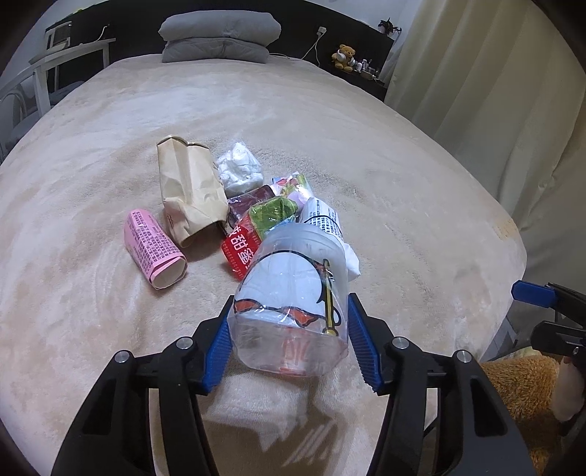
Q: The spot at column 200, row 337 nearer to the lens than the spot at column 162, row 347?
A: Yes
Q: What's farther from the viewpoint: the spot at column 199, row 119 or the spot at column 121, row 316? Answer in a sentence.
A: In terms of distance to the camera, between the spot at column 199, row 119 and the spot at column 121, row 316 the larger belongs to the spot at column 199, row 119.
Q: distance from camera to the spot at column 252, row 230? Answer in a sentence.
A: Seen from the camera, the spot at column 252, row 230 lies at a depth of 6.2 inches.
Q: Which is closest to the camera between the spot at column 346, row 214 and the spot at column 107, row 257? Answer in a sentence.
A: The spot at column 346, row 214 and the spot at column 107, row 257 differ in depth, and the closer of them is the spot at column 107, row 257.
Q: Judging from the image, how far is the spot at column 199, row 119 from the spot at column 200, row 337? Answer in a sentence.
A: The Euclidean distance from the spot at column 199, row 119 to the spot at column 200, row 337 measures 13.6 inches.
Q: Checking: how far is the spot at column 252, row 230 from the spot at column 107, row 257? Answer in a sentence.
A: Measured in 3D, the distance from the spot at column 252, row 230 to the spot at column 107, row 257 is 5.1 inches.
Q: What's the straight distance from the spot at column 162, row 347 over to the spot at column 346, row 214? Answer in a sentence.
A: The distance of the spot at column 162, row 347 from the spot at column 346, row 214 is about 8.7 inches.
